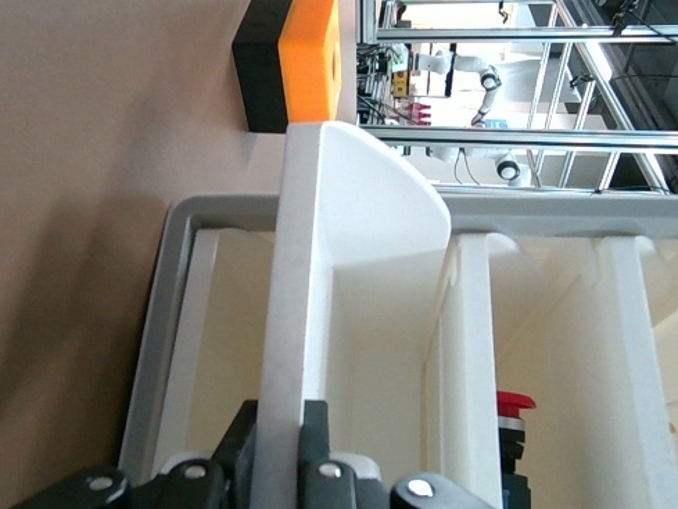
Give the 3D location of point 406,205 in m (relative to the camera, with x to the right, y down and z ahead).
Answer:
(0.028, -0.020, 0.225)

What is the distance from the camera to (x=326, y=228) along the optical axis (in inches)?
9.15

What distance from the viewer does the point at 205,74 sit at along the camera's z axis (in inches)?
12.36

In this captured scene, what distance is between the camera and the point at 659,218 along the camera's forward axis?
25.6cm

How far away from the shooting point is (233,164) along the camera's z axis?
0.375 metres

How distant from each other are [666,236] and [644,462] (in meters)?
0.109

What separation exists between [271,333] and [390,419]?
215mm

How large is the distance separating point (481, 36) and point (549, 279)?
172.9cm

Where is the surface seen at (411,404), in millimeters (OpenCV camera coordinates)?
(46, 96, 347)

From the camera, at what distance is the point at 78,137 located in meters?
0.189

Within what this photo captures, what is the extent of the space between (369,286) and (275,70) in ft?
0.586

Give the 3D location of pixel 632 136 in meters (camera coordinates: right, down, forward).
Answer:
(0.754, -0.304, 1.404)

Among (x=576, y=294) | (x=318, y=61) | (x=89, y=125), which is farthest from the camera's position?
(x=318, y=61)

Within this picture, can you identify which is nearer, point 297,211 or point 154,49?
point 297,211

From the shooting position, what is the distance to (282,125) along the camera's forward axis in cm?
40.7

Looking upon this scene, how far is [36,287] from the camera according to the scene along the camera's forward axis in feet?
0.562

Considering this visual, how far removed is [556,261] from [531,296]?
35 millimetres

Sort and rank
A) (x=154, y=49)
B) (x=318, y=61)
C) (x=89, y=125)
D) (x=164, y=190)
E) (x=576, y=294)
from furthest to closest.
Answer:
(x=318, y=61) > (x=576, y=294) > (x=164, y=190) > (x=154, y=49) > (x=89, y=125)

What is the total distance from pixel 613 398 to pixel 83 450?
8.82 inches

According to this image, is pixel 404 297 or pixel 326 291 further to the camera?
pixel 404 297

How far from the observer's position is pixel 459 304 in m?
0.254

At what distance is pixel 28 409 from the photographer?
0.170 m

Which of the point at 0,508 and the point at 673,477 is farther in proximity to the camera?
the point at 673,477
